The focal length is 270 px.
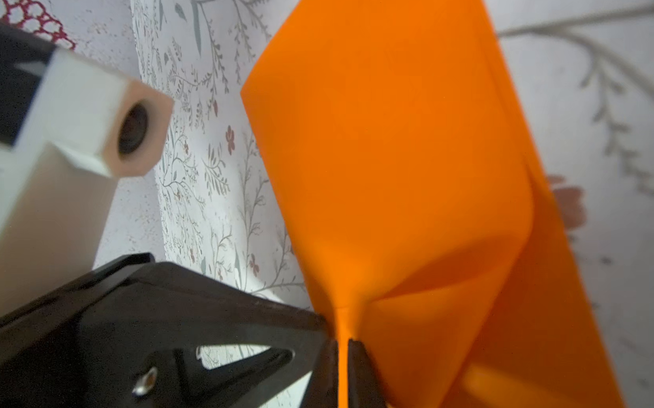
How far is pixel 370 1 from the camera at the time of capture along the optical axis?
74 millimetres

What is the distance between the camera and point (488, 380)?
6.2cm

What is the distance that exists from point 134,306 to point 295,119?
0.273ft

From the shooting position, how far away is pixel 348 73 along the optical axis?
8.4 centimetres

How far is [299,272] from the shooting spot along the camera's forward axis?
0.13 m

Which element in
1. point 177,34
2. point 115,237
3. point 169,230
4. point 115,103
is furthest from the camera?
point 115,237

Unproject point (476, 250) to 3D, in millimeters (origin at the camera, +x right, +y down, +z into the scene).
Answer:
(36, 10, 61)

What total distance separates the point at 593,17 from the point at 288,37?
9.6 centimetres

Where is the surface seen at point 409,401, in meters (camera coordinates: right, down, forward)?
(0.026, 0.057, 0.080)

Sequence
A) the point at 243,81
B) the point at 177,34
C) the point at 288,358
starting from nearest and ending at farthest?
the point at 288,358
the point at 243,81
the point at 177,34

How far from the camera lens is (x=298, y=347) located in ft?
0.34

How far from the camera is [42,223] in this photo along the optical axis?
86mm

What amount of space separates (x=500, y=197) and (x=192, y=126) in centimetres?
26.0

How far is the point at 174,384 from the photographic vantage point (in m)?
0.10

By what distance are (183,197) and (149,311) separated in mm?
266

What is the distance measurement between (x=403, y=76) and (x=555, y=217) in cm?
4.6

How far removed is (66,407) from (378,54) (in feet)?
0.43

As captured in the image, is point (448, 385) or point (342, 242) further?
point (342, 242)

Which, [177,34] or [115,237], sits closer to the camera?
[177,34]

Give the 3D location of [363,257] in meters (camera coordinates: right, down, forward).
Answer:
(0.013, 0.017, 0.092)

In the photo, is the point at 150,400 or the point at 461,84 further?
the point at 150,400

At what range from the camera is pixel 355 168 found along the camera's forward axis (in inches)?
3.44

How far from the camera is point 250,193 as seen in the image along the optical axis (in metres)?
0.17
